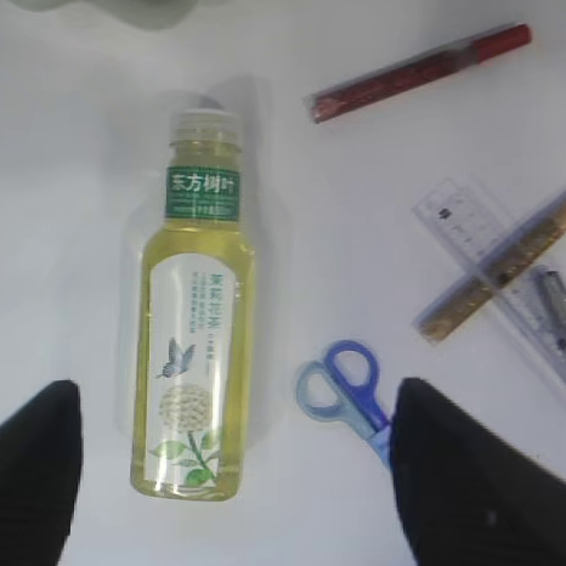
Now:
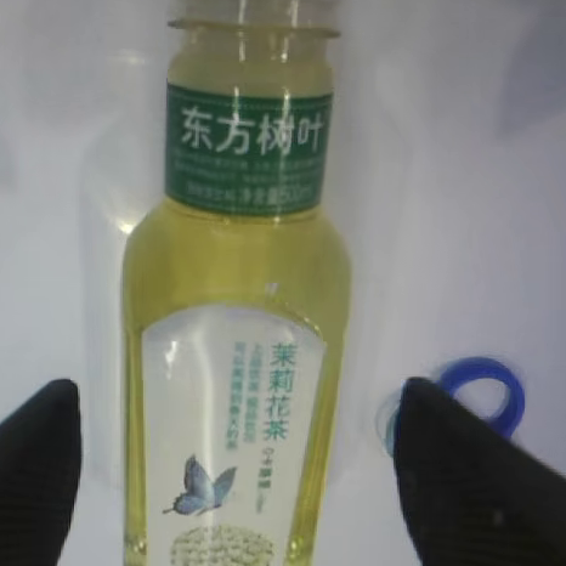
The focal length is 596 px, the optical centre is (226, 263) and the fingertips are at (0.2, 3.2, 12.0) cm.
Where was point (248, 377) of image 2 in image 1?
[199, 290]
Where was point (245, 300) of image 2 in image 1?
[198, 252]
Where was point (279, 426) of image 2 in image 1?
[216, 320]
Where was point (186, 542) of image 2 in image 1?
[168, 397]
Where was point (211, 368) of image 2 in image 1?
[181, 286]
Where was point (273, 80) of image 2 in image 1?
[212, 162]
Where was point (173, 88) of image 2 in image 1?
[169, 168]
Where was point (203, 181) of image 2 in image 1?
[181, 205]
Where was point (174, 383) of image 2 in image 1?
[164, 294]
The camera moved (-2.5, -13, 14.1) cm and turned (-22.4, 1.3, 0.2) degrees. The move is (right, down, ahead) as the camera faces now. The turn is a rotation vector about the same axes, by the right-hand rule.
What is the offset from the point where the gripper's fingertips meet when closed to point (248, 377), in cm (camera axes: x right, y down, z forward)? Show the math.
Same point in image 1: (199, 290)
Lens distortion: small
With the camera's turn undone = (199, 290) rotated by (22.4, -1.3, -0.2) degrees = (183, 48)
Parallax in y = 48 − 377 = -329 px
Pixels from centre = 48 − 263 = -215 px
Depth = (focal length × move down − pixels from centre × move ahead) / parallax = (596 × (-13) − (-215) × 14.1) / (-329) = (-7748 − (-3031.5)) / (-329) = -4716.5 / (-329) = 14.3 cm
Right of the camera = (x − centre x) × depth / focal length = (248 − 226) × 14.3 / 596 = 0.5 cm
Down from the camera = (y − centre y) × depth / focal length = (377 − 263) × 14.3 / 596 = 2.7 cm
Offset = (right, down, depth) − fingertips = (0.5, 2.7, 14.3) − (0.2, 3.2, 12.0) = (0.3, -0.5, 2.3) cm
Between the fingers? no
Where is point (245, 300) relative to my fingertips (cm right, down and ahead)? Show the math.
Same point in image 1: (198, 252)
Lens distortion: small
With the camera's turn undone = (198, 252) rotated by (22.4, -1.3, -0.2) degrees = (181, 4)
Parallax in y = 4 − 300 = -296 px
Pixels from centre = 4 − 263 = -259 px
Depth = (focal length × move down − pixels from centre × move ahead) / parallax = (596 × (-13) − (-259) × 14.1) / (-296) = (-7748 − (-3651.9)) / (-296) = -4096.1 / (-296) = 13.8 cm
Right of the camera = (x − centre x) × depth / focal length = (245 − 226) × 13.8 / 596 = 0.4 cm
Down from the camera = (y − centre y) × depth / focal length = (300 − 263) × 13.8 / 596 = 0.9 cm
Offset = (right, down, depth) − fingertips = (0.4, 0.9, 13.8) − (0.2, 3.2, 12.0) = (0.2, -2.3, 1.8) cm
Between the fingers? no
